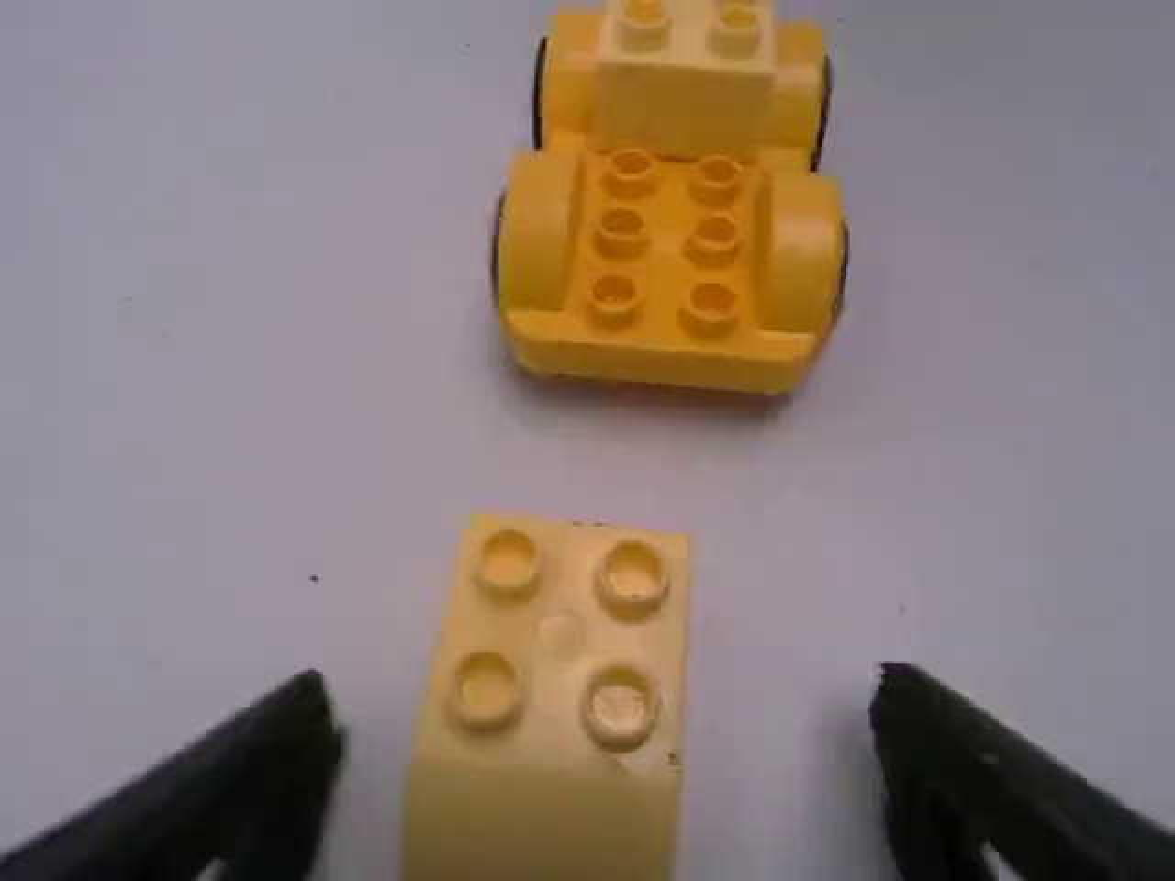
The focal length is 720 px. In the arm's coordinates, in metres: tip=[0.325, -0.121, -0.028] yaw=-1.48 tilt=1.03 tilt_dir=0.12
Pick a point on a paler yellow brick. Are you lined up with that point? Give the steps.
Paler yellow brick: pixel (689, 89)
Where the gripper would land if lowered straight down: (606, 707)
Error right in the picture ~ 0.017 m
Error up in the picture ~ 0.101 m
Picture right, in the arm's axes = (cos(yaw), sin(yaw)) = (cos(-1.48), sin(-1.48)) = (0.091, -0.996)
Picture up, in the arm's axes = (-sin(yaw), cos(yaw)) = (0.996, 0.091)
Move = error right * picture right + error up * picture up = 0.017 * (0.091, -0.996) + 0.101 * (0.996, 0.091) = (0.102, -0.008) m
New position = tip + move = (0.325, -0.121) + (0.102, -0.008) = (0.427, -0.129) m
Distance to move = sqrt(0.102**2 + (-0.008)**2) = 0.102 m
Lined up (within 0.02 m)? 0.102 >= 0.02, so no
